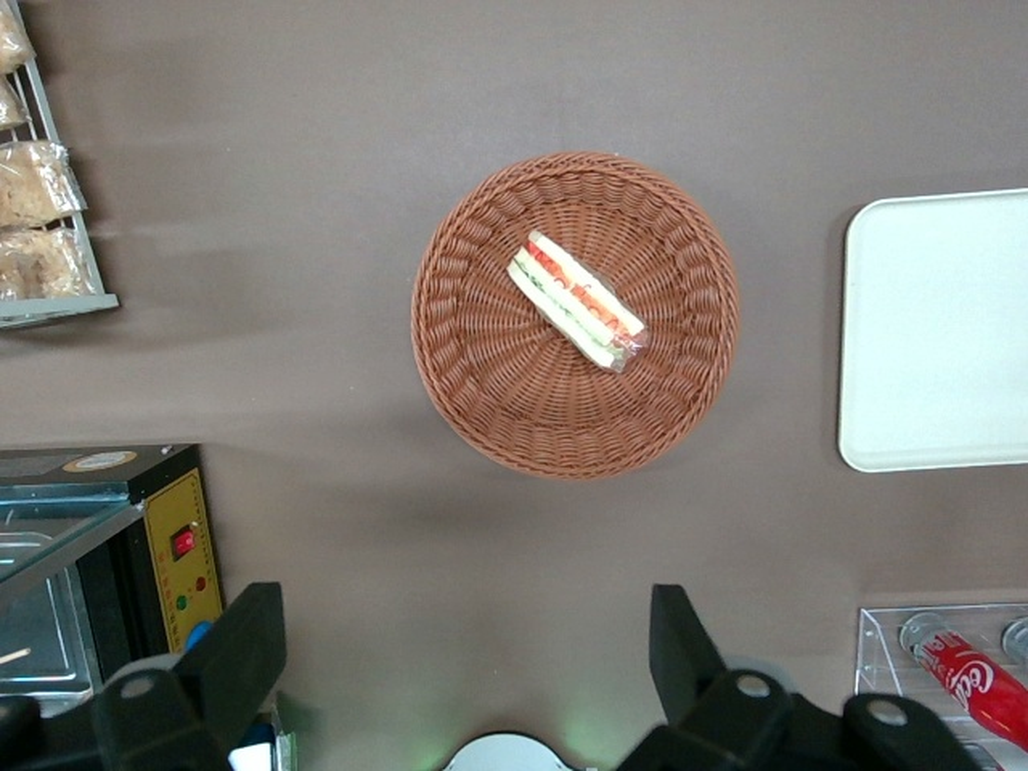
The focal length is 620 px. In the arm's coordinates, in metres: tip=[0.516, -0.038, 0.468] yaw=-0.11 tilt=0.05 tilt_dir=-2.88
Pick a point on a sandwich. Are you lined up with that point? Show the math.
Sandwich: at (577, 299)
Where the gripper would land: (525, 361)
Gap right in the picture: about 0.046 m
Gap up in the picture: about 0.062 m
Picture right, in the arm's axes = (cos(yaw), sin(yaw)) = (cos(-0.11), sin(-0.11)) = (0.994, -0.110)
Picture up, in the arm's axes = (-sin(yaw), cos(yaw)) = (0.110, 0.994)
Move = gap right * picture right + gap up * picture up = 0.046 * (0.994, -0.110) + 0.062 * (0.110, 0.994) = (0.053, 0.057) m
Goal = tip + move = (0.516, -0.038) + (0.053, 0.057) = (0.569, 0.019) m
Length of the move = sqrt(0.053^2 + 0.057^2) = 0.078 m
Lined up (within 0.02 m)? 0.078 >= 0.02, so no
